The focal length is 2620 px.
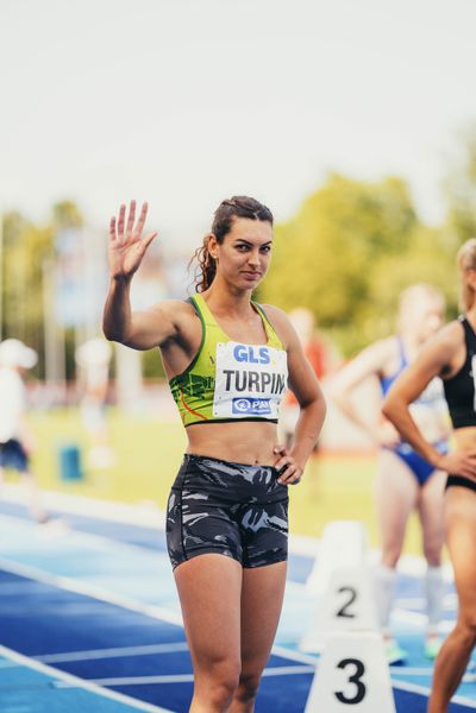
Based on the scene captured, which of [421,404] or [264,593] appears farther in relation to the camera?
[421,404]

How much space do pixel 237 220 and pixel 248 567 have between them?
1.22 m

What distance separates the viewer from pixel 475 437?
35.1 ft

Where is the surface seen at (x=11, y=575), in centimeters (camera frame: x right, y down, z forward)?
(-197, 191, 2275)

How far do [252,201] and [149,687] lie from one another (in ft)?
17.3

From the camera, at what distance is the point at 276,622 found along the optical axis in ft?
29.9

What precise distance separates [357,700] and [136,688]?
3593 mm

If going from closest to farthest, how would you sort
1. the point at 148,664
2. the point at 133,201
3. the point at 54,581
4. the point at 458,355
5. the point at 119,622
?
the point at 133,201 → the point at 458,355 → the point at 148,664 → the point at 119,622 → the point at 54,581

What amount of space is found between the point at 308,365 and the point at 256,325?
1.86ft

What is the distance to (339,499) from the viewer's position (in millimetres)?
33937

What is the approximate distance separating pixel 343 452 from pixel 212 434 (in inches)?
1672

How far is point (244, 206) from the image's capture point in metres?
9.23

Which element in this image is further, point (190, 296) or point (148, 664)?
point (148, 664)

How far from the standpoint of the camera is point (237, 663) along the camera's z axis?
861 cm

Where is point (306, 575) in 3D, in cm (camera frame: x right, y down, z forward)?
(57, 182, 2166)

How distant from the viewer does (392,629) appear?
16.4 m

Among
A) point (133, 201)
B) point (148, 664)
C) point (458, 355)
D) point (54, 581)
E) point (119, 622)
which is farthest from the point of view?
point (54, 581)

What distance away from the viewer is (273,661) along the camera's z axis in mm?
15242

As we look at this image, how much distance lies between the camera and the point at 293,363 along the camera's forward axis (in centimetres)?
987

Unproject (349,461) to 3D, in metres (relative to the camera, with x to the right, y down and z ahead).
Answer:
(2.05, 1.94, 48.19)

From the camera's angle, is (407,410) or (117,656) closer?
(407,410)

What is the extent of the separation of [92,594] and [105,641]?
393cm

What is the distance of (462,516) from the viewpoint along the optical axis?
1044 cm
